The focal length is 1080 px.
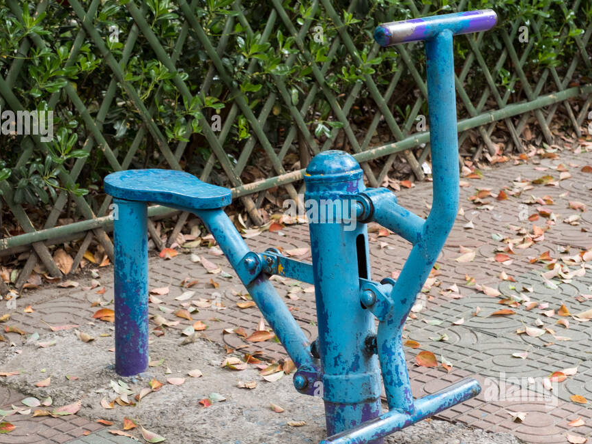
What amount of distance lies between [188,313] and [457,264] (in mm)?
1477

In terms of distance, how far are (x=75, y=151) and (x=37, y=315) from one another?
0.85m

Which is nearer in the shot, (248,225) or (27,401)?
(27,401)

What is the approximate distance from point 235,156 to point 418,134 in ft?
4.37

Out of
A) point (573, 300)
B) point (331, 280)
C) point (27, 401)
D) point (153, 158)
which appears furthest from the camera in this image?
point (153, 158)

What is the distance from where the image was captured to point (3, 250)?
17.4 feet

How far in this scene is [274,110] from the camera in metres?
6.43

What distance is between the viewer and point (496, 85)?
24.7 ft

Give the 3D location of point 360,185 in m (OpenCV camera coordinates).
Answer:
(0.21, -0.12, 3.52)

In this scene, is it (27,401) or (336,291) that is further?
(27,401)

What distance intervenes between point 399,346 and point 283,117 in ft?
10.2

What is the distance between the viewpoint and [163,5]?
5599mm

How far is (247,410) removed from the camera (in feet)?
13.4

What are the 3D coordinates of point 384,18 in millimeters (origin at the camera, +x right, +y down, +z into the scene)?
(544, -1257, 6681)

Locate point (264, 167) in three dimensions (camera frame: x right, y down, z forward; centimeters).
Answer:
(-19, -34, 663)

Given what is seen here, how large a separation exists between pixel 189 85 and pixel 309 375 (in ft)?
8.98

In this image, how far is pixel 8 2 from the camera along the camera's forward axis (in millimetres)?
5139

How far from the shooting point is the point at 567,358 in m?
4.42

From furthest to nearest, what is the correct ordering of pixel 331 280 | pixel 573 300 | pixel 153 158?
1. pixel 153 158
2. pixel 573 300
3. pixel 331 280

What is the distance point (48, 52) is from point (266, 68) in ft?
4.30

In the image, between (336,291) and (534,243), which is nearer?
(336,291)

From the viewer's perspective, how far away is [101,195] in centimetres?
586

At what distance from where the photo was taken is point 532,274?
5412mm
